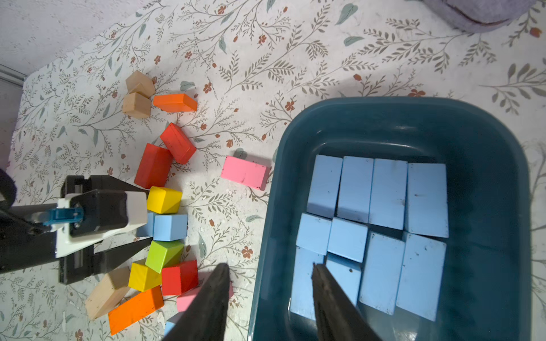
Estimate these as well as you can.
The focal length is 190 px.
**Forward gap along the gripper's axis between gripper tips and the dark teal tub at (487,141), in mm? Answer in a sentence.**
The axial distance from the jaws to the dark teal tub at (487,141) is 70mm.

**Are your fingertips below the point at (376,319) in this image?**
No.

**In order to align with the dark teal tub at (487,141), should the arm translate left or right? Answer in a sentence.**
To reach the dark teal tub at (487,141), the hand has to go right.

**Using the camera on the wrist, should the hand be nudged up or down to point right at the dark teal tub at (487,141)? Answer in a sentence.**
To aim directly at the dark teal tub at (487,141), the end effector must shift, in its own camera frame, up.

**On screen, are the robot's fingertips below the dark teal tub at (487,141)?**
Yes.

